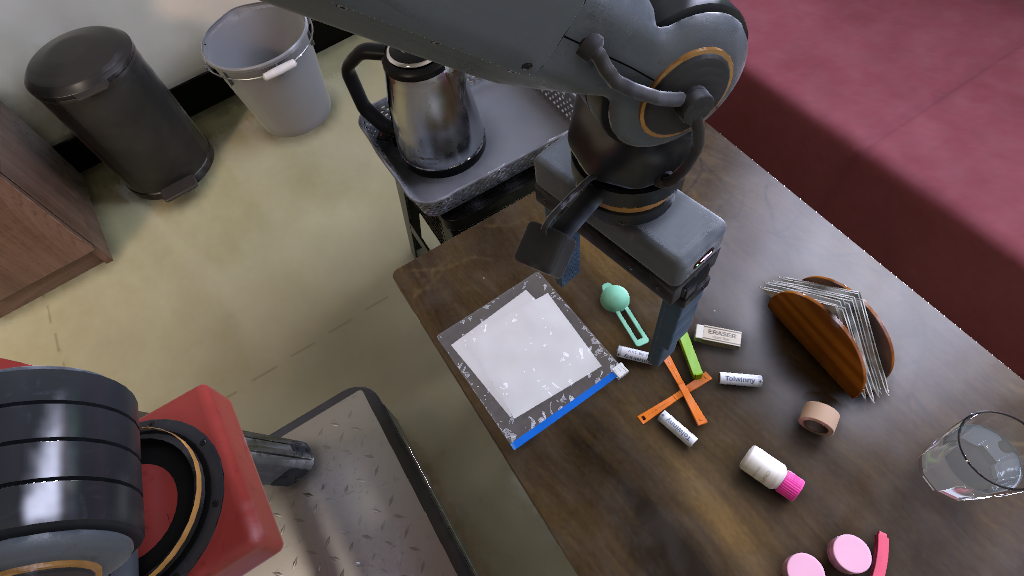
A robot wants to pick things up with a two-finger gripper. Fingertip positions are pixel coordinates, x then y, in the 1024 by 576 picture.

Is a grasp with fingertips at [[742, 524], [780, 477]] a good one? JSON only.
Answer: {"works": false, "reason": "finger_hits_object"}

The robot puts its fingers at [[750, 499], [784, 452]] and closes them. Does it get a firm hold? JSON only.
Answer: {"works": true}

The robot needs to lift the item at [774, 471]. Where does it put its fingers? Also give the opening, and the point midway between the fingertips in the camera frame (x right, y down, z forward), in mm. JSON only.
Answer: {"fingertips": [[756, 494], [779, 457]], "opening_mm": 51, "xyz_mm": [287, 210, 643]}

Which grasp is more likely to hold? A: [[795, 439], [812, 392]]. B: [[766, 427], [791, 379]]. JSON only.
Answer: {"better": "A", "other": "misses"}

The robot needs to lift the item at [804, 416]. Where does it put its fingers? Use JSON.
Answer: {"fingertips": [[812, 444], [827, 402]]}

